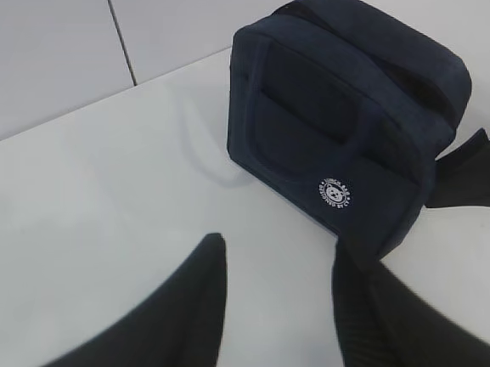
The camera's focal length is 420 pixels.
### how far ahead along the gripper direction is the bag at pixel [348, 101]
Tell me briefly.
22.7cm in the pointing direction.

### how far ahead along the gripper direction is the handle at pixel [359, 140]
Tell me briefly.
23.0cm in the pointing direction.

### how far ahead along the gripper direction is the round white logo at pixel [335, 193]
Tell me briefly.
27.0cm in the pointing direction.

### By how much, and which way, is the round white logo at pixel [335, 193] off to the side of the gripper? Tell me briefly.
My estimate is 5.8cm to the right.

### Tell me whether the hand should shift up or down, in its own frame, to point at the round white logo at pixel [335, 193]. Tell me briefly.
It's down in the gripper's frame.

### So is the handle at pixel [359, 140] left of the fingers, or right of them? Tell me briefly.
Going by the photo, right.

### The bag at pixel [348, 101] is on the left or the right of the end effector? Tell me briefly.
right

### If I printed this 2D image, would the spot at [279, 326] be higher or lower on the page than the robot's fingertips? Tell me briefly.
The spot at [279, 326] is lower in the 2D image.

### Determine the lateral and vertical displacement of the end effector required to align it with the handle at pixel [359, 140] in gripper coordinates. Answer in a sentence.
It's 6.9cm to the right and 4.0cm down in the gripper's frame.

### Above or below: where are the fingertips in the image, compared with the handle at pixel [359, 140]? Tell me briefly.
In the image, the fingertips are below the handle at pixel [359, 140].

